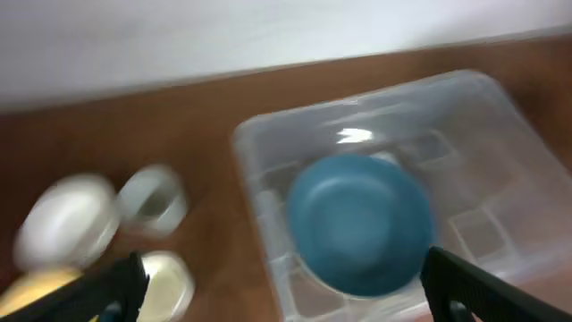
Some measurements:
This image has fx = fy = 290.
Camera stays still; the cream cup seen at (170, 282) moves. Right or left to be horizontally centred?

right

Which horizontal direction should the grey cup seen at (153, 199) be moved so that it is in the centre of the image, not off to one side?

right

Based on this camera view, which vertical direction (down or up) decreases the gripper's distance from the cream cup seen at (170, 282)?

down

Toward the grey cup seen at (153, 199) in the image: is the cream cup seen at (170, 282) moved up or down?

up

